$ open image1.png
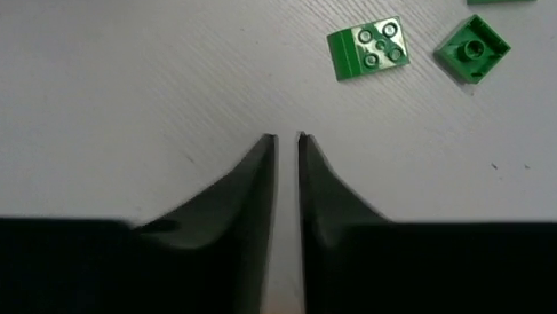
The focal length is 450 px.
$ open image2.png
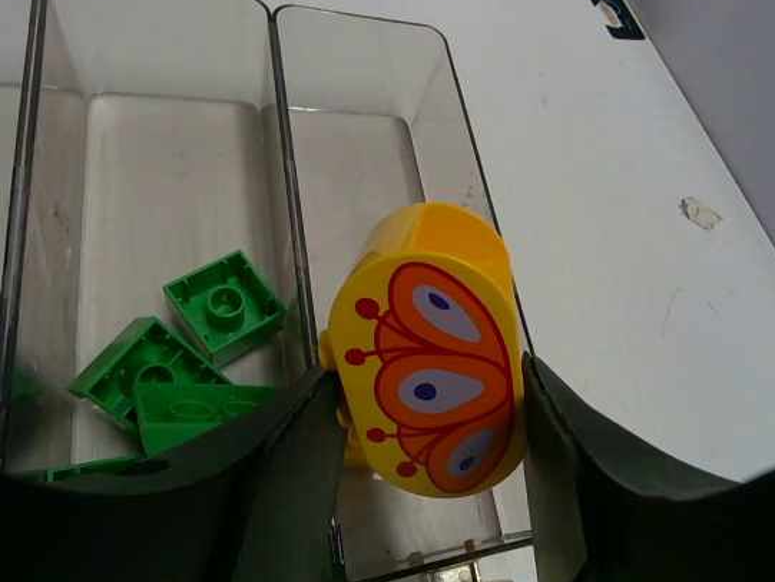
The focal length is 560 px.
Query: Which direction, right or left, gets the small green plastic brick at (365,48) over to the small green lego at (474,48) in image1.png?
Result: right
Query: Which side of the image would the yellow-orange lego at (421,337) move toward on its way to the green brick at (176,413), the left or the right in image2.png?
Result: left
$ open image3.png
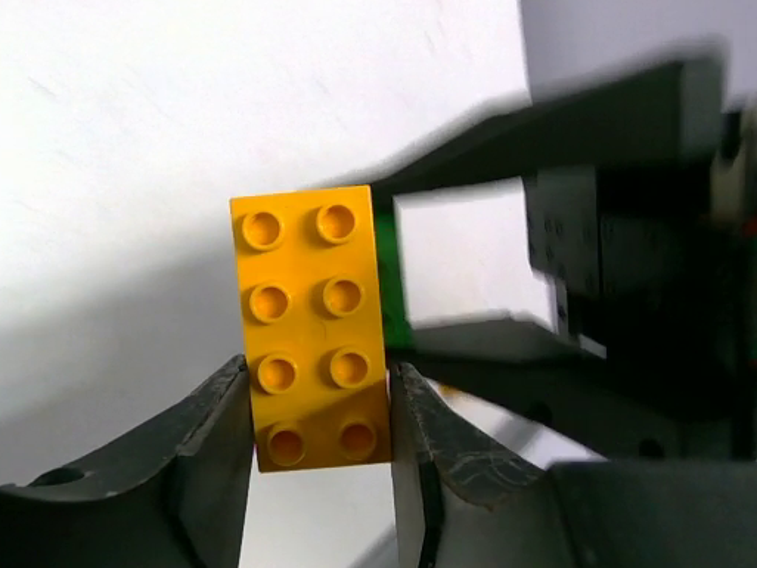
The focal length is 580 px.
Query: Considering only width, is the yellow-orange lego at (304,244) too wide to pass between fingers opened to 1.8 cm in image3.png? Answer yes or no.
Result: Yes.
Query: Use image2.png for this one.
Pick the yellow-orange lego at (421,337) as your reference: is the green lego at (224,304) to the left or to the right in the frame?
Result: left
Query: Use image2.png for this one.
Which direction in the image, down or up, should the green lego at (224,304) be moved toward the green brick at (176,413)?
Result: down
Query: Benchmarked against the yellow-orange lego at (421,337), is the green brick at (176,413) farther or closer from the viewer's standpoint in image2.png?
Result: farther
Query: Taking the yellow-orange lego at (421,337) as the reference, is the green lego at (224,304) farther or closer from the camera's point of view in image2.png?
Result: farther
